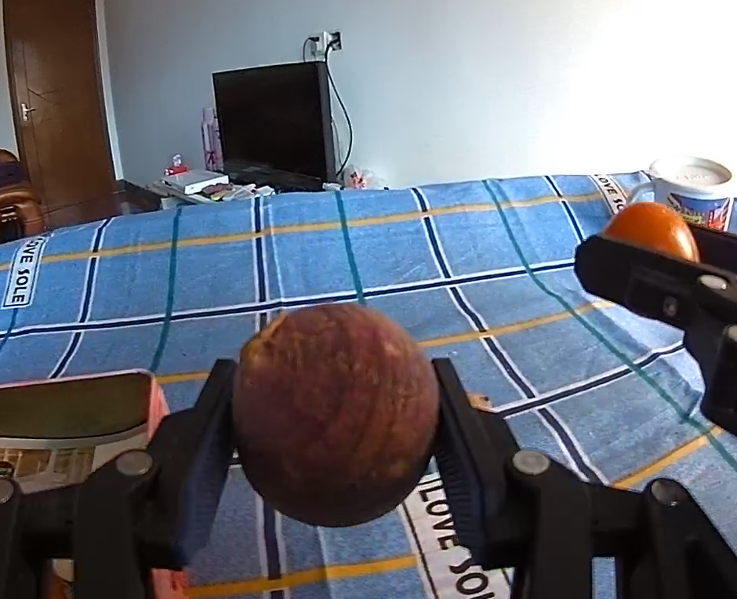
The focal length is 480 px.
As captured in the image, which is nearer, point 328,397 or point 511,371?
point 328,397

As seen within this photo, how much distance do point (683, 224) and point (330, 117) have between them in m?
1.57

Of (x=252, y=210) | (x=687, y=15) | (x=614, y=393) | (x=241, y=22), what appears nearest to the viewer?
(x=614, y=393)

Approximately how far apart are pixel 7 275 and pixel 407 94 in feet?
4.54

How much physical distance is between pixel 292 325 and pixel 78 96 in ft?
14.94

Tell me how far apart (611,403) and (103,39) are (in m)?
4.65

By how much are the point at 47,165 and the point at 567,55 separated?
412.6cm

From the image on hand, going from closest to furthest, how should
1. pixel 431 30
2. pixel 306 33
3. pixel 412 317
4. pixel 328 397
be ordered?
pixel 328 397, pixel 412 317, pixel 431 30, pixel 306 33

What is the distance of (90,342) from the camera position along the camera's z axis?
33.1 cm

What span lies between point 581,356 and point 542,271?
131 mm

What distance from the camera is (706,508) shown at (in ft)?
0.57

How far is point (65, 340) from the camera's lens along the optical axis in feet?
1.08

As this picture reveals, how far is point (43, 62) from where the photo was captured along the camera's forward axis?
120.11 inches

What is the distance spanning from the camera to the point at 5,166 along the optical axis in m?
2.61

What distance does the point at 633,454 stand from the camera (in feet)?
0.72

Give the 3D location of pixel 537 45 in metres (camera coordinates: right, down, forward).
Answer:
(0.472, -0.672, 1.108)

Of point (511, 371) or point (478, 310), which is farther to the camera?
point (478, 310)

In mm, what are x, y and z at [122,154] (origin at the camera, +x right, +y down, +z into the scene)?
(-2235, -1285, 3809)

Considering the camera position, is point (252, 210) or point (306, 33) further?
point (306, 33)

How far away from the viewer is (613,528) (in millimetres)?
68

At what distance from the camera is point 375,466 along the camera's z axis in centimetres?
8.5

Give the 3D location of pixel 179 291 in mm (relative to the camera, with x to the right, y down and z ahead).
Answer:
(-156, -5, 376)

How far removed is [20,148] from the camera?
316.9cm
